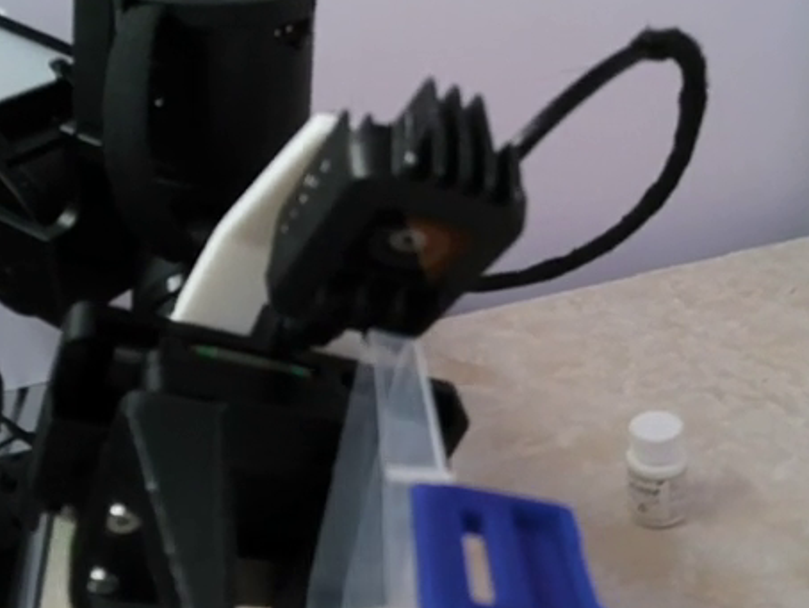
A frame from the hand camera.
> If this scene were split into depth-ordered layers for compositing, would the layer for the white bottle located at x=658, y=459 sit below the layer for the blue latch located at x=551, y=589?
yes
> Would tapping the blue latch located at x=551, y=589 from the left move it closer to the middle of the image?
no
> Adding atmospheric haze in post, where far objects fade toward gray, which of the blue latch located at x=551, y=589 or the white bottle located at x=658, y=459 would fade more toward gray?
the white bottle
